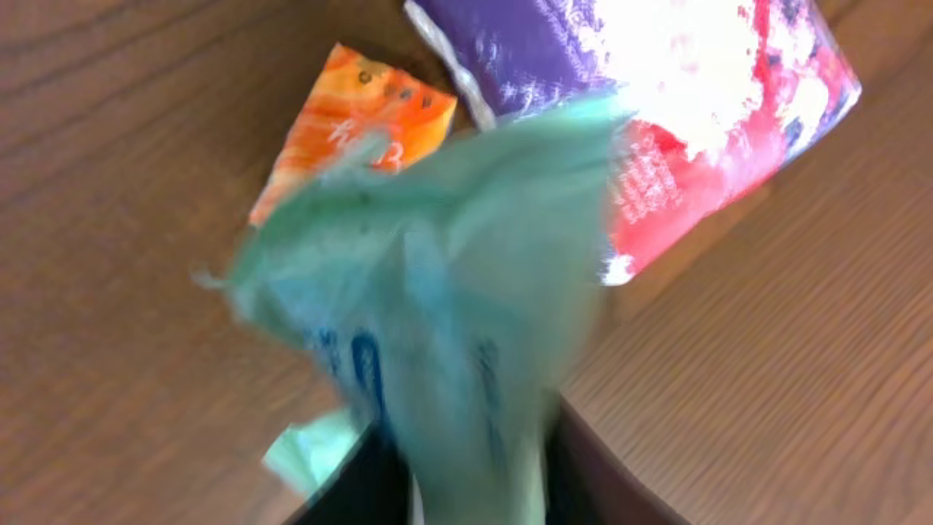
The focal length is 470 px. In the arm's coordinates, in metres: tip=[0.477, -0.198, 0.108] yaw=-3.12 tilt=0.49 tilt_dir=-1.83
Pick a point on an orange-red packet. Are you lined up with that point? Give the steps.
Orange-red packet: at (368, 95)
Where the gripper would land: (426, 351)
Gap right in the image ≈ -0.024 m
Gap up in the image ≈ 0.098 m
Image right, in the arm's axes = (cos(yaw), sin(yaw)) = (cos(-3.12), sin(-3.12)) = (-1.000, -0.022)
Image up, in the arm's axes = (-sin(yaw), cos(yaw)) = (0.022, -1.000)
Move = gap right * image right + gap up * image up = -0.024 * (-1.000, -0.022) + 0.098 * (0.022, -1.000) = (0.026, -0.097) m
Goal = tip + move = (0.477, -0.198) + (0.026, -0.097) = (0.503, -0.295) m
Distance to move = sqrt(0.026^2 + (-0.097)^2) = 0.100 m
Lined up (within 0.02 m)? 0.100 >= 0.02, so no
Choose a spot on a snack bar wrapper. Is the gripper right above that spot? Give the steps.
Snack bar wrapper: at (736, 70)
Where the gripper would land: (426, 351)
Gap right in the image ≈ 0.100 m
Gap up in the image ≈ 0.102 m
Image right, in the arm's axes = (cos(yaw), sin(yaw)) = (cos(-3.12), sin(-3.12)) = (-1.000, -0.022)
Image up, in the arm's axes = (-sin(yaw), cos(yaw)) = (0.022, -1.000)
Move = gap right * image right + gap up * image up = 0.100 * (-1.000, -0.022) + 0.102 * (0.022, -1.000) = (-0.098, -0.104) m
Goal = tip + move = (0.477, -0.198) + (-0.098, -0.104) = (0.379, -0.302) m
Distance to move = sqrt((-0.098)^2 + (-0.104)^2) = 0.143 m
Lined up (within 0.02 m)? 0.143 >= 0.02, so no
